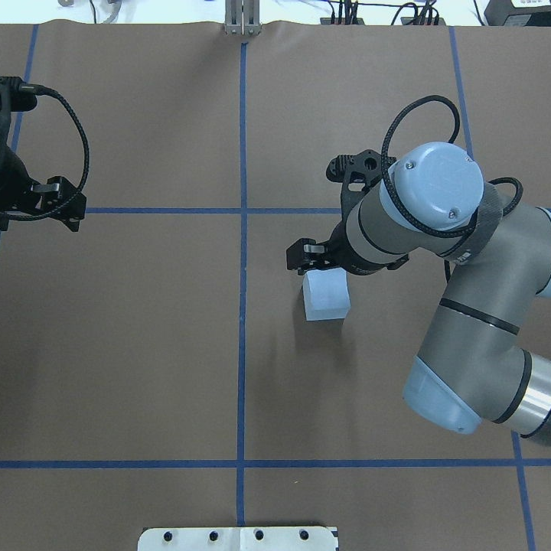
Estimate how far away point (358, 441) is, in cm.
76.9
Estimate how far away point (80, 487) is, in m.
0.74
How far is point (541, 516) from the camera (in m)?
0.74
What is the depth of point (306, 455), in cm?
76.4
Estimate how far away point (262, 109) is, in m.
0.97
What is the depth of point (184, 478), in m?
0.76
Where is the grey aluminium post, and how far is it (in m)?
(242, 17), 0.991 m
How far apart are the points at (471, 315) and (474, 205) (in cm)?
10.3
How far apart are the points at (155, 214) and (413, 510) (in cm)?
59.4
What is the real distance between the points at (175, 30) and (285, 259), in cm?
51.2
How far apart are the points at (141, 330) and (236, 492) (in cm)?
27.5
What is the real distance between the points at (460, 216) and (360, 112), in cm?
57.9
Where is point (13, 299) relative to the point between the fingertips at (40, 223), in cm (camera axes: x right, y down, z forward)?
-10.7, 10.3, 16.2
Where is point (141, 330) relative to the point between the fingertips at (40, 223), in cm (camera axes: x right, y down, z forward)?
9.5, 15.0, 14.9
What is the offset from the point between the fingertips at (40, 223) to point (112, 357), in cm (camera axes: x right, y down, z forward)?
5.4, 18.8, 13.5
